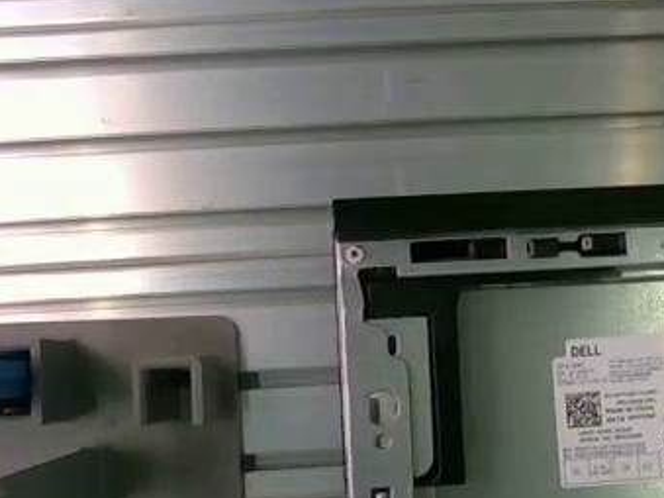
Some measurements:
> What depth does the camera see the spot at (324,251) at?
~15.1 in
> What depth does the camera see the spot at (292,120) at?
~15.4 in
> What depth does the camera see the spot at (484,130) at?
~15.4 in
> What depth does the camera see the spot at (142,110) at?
~15.5 in
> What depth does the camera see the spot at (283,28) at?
~15.7 in
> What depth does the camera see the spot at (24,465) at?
~14.2 in
